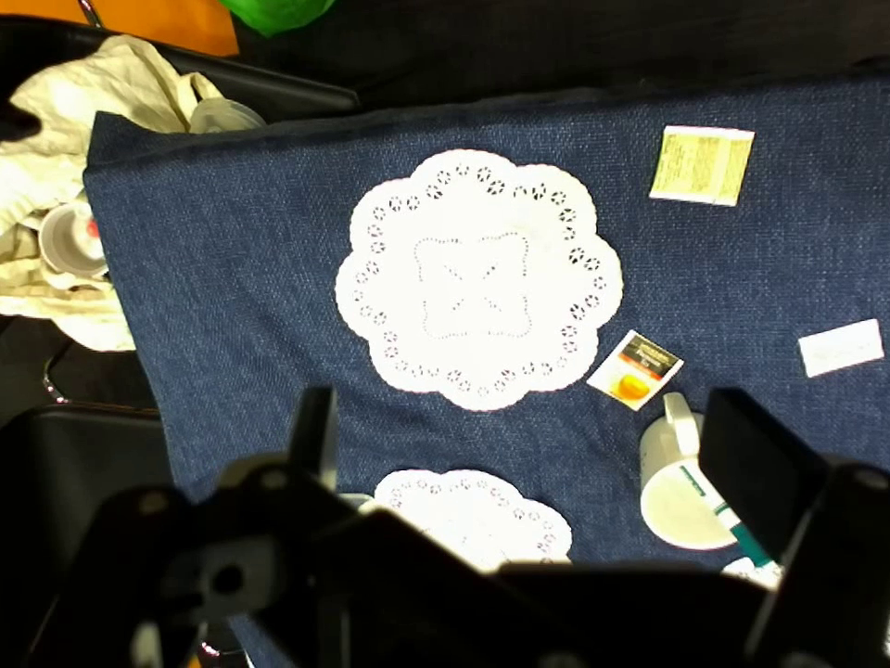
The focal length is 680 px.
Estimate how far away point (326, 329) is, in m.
0.65
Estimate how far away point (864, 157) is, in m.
0.51
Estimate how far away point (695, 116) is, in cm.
51.3
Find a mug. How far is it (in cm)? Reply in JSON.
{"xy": [682, 520], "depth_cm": 59.8}
